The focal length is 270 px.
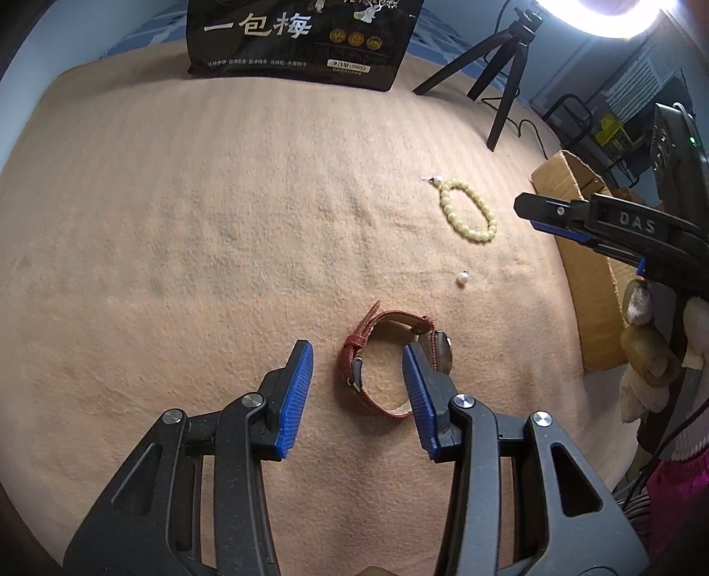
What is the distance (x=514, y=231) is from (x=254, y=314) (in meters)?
0.241

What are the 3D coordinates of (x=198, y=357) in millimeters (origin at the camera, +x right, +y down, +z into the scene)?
(-83, 42, 124)

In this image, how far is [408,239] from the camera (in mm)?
190

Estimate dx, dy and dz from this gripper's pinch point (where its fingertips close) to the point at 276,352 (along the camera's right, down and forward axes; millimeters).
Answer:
(-42, 4, 8)

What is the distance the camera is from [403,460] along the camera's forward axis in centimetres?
13.4

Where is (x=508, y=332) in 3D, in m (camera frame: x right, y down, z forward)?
(0.121, 0.041, 0.189)

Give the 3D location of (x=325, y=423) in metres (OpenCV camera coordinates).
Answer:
(-0.016, 0.077, 0.132)

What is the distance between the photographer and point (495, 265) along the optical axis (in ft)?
0.686

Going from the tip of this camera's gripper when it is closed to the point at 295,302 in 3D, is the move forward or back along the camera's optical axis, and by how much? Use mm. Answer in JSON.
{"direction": "forward", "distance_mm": 21}

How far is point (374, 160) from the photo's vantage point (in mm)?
210

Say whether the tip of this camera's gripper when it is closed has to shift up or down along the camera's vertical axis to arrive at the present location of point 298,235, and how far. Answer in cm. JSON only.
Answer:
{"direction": "up", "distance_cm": 6.3}

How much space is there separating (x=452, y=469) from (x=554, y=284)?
0.207 m

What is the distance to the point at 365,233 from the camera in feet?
0.594

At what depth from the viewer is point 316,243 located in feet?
0.552

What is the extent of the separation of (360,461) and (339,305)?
93mm

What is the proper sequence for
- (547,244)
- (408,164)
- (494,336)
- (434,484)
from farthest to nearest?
(547,244) > (408,164) > (494,336) > (434,484)

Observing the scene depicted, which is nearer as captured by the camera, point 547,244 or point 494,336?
point 494,336

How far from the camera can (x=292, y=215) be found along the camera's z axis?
0.170 metres

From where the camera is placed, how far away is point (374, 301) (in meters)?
0.165

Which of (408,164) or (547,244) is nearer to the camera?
(408,164)

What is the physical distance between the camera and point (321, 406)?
0.135m

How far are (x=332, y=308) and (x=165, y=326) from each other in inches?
3.84

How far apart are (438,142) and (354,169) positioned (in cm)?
11.7

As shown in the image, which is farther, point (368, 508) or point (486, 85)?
point (486, 85)

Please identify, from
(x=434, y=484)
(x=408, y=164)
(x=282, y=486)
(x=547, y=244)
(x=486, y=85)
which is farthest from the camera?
(x=486, y=85)

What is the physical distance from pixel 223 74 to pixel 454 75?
38.5cm

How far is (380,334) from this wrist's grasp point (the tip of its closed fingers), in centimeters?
3.2
